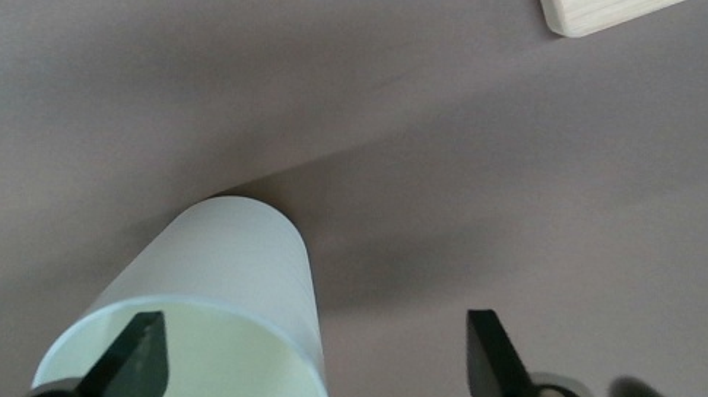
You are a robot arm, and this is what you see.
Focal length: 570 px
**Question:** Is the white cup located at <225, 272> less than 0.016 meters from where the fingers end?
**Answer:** nope

